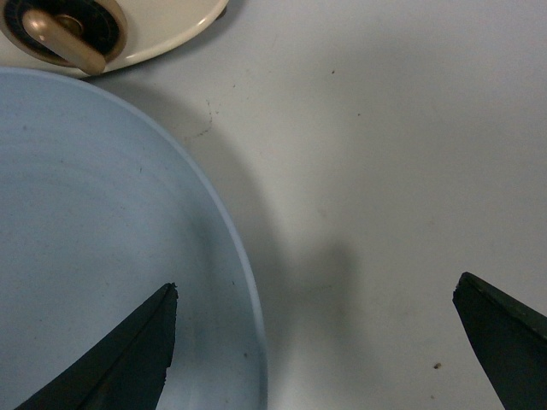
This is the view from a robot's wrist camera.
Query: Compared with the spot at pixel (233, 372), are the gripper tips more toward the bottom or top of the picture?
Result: The gripper tips are closer to the top edge than the spot at pixel (233, 372).
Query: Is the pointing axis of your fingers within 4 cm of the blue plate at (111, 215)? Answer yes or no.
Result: No.
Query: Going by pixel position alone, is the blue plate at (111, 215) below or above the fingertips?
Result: The blue plate at (111, 215) appears above the fingertips in the photo.
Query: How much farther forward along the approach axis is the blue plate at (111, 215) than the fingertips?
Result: Around 4.0 cm forward.
